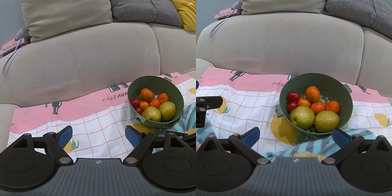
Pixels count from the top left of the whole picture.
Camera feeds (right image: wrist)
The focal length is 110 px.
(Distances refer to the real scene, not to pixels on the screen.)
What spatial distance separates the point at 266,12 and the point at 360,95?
0.514 meters

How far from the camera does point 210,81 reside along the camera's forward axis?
40.1 cm

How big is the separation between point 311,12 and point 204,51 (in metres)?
0.569

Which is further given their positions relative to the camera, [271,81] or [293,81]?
[271,81]

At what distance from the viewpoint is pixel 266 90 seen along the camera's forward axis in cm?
37.5

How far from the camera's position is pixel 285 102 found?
0.972 ft

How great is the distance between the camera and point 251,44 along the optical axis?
418 millimetres

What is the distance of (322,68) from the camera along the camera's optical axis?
427mm

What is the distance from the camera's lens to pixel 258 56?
17.10 inches

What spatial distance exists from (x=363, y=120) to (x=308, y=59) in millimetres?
288

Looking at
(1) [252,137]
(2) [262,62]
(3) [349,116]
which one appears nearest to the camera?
(1) [252,137]

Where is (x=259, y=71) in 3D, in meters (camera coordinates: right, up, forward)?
(-0.146, 0.115, 0.463)

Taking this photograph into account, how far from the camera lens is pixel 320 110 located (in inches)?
11.76

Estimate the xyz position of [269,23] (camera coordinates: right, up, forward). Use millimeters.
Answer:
(-96, 301, 382)

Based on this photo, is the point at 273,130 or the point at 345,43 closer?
the point at 273,130

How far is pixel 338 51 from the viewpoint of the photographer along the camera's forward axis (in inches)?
15.41

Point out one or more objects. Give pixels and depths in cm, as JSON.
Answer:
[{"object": "striped teal towel", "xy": [313, 148], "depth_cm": 20.9}, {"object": "green colander bowl", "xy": [346, 96], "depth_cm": 28.9}]

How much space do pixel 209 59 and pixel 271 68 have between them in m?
0.373
